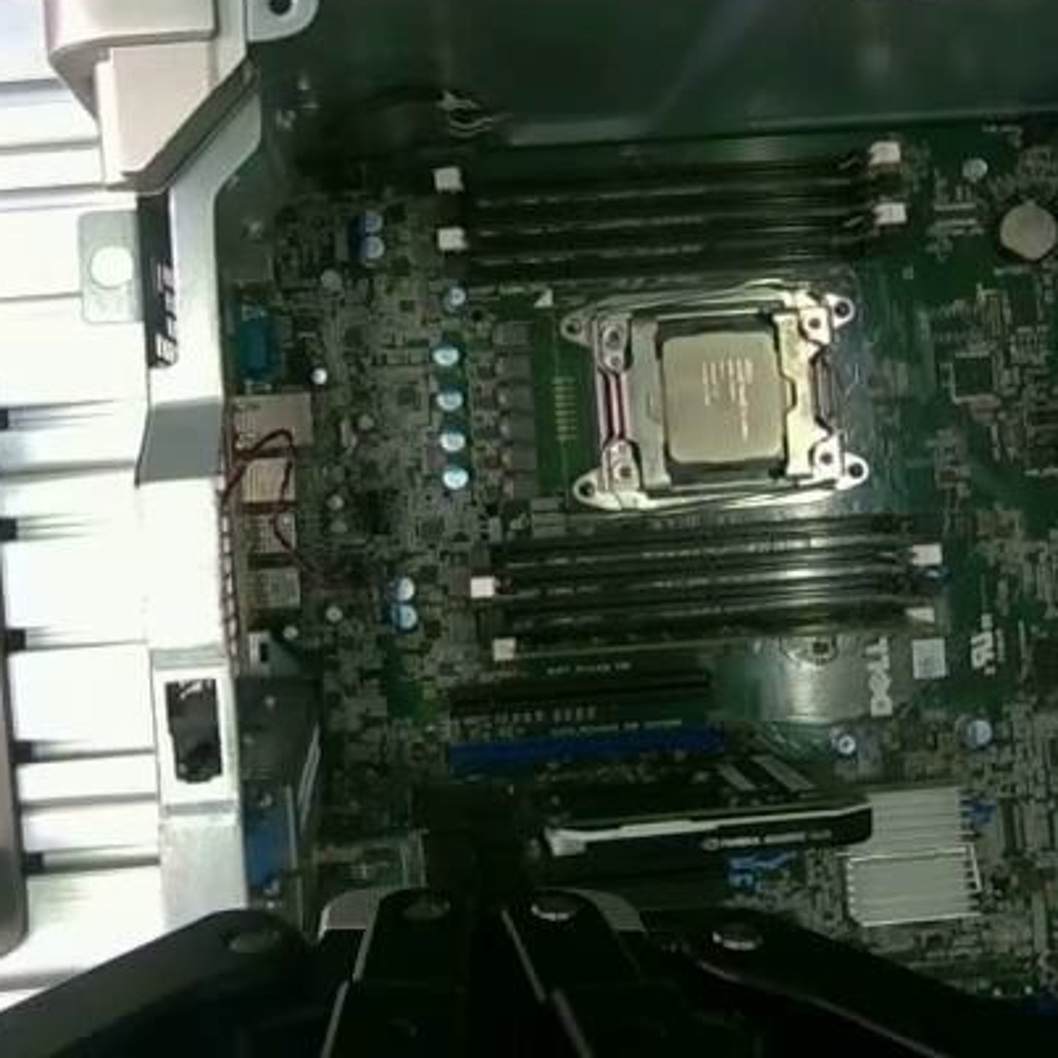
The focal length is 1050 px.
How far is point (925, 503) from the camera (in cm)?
36.0
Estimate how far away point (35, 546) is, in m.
0.373
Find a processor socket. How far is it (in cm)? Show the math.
Pixel: (714, 401)
Endpoints: (705, 293), (722, 500)
Span in pixels = sqrt((722 - 705)^2 + (500 - 293)^2) = 208 px
Real span ≈ 7.1 cm
Distance = focal length * real span / span in pixels = 1050 * 7.1 / 208 = 35.8 cm
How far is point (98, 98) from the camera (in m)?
0.220
